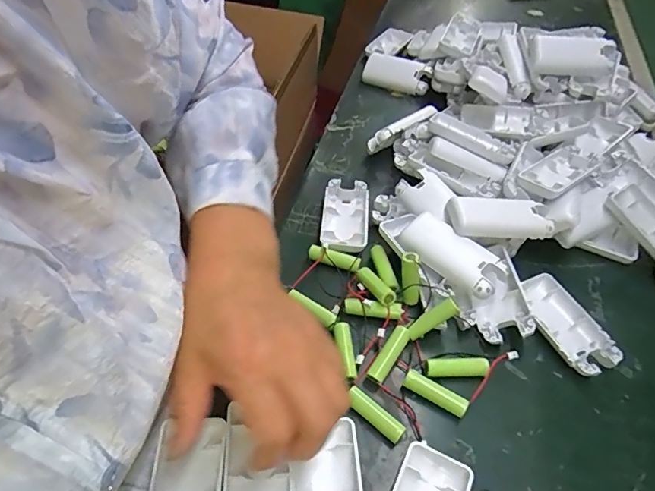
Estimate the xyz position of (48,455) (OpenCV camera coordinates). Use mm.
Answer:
(-124, 94, 192)

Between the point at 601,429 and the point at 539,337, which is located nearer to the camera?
the point at 601,429

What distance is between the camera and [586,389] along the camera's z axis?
360 millimetres

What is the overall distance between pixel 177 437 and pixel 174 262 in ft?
0.345

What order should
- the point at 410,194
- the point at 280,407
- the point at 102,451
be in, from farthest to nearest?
the point at 410,194 → the point at 280,407 → the point at 102,451

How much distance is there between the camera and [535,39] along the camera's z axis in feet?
1.754

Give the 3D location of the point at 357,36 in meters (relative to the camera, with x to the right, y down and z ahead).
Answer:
(0.061, -0.429, 0.952)

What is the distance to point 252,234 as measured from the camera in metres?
0.307

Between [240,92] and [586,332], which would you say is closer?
[240,92]

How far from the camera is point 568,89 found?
53.3 centimetres

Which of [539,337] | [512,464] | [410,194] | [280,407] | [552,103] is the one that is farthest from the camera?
[552,103]

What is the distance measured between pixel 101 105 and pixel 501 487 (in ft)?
1.102

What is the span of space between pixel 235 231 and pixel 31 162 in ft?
0.412

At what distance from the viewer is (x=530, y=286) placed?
0.416 meters

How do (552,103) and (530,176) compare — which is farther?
(552,103)

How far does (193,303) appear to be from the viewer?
27.7 cm

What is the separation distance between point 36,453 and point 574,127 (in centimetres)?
55.7

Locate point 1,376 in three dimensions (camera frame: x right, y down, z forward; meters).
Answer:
(-0.135, 0.054, 0.180)

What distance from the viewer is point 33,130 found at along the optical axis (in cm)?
19.8

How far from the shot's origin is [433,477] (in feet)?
0.999

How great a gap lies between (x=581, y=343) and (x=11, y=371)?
1.328 feet

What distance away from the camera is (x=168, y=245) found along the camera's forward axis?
272mm

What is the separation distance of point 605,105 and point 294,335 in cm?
47.4
